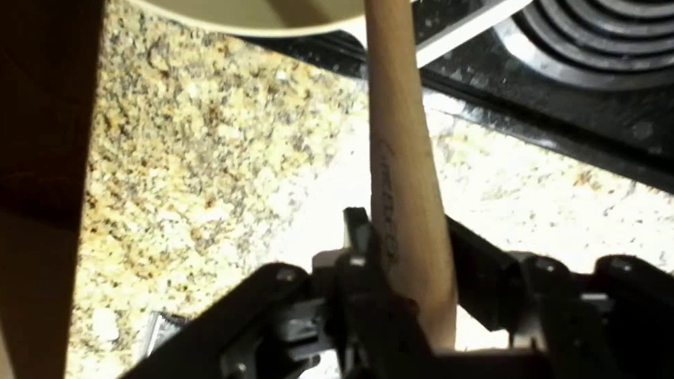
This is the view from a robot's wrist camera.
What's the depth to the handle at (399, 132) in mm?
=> 149 mm.
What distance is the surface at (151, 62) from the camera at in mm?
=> It's 405 mm away.
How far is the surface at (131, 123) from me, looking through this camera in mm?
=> It's about 442 mm away.
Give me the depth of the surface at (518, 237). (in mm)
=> Looks like 525 mm.
